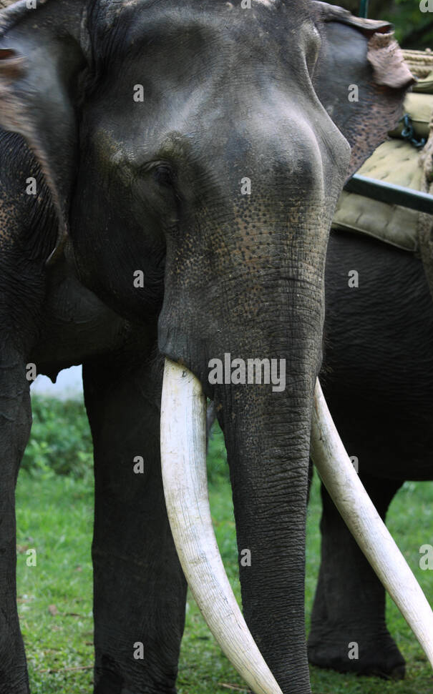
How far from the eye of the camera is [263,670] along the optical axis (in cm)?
595

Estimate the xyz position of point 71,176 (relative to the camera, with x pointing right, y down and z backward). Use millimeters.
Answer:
(-384, -452, -7157)

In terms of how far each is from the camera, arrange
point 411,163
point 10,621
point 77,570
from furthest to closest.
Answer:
point 77,570, point 411,163, point 10,621

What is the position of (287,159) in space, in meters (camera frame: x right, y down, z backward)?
(0.17, -0.45, -6.44)

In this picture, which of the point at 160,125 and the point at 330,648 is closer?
the point at 160,125

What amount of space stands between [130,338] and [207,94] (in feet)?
6.65

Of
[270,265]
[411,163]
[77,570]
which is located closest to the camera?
[270,265]

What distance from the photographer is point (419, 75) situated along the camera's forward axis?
37.8ft

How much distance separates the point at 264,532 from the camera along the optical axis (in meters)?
6.33

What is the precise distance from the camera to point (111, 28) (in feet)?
23.1

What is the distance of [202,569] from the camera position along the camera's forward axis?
6210 millimetres

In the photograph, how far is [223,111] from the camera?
6.60m

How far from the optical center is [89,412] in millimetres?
9182

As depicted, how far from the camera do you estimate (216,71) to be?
6.72 metres

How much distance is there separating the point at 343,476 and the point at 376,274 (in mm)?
3930

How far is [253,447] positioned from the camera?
20.8 ft

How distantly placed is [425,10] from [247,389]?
6.10m

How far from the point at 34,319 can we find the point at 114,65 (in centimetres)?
108

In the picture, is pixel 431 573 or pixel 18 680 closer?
pixel 18 680

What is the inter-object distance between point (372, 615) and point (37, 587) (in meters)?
2.46

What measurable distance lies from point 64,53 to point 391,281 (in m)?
3.96

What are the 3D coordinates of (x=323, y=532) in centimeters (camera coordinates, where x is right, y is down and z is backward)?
(50, 88, -1272)

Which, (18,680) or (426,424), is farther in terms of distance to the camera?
(426,424)
